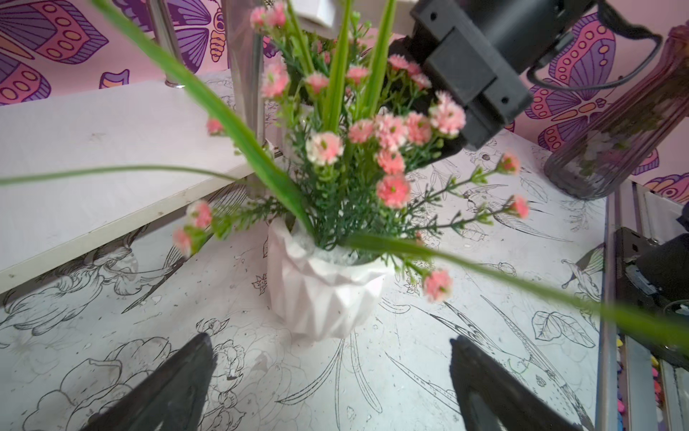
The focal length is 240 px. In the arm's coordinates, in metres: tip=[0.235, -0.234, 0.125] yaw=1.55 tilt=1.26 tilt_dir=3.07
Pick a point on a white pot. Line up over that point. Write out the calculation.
White pot: at (324, 295)
Where the gripper would land: (309, 403)
Error right in the picture ≈ -0.001 m
Error up in the picture ≈ 0.039 m
Picture right, in the arm's axes = (cos(yaw), sin(yaw)) = (cos(1.55), sin(1.55)) = (0.021, 1.000)
Picture up, in the arm's axes = (-sin(yaw), cos(yaw)) = (-1.000, 0.021)
Move = error right × picture right + error up × picture up = -0.001 × (0.021, 1.000) + 0.039 × (-1.000, 0.021) = (-0.039, 0.000) m
Goal = tip + move = (0.235, -0.234) + (-0.039, 0.000) = (0.196, -0.234) m
Distance to move = √((-0.039)² + 0.000²) = 0.039 m
Already lined up (within 0.02 m)? 0.039 ≥ 0.02, so no
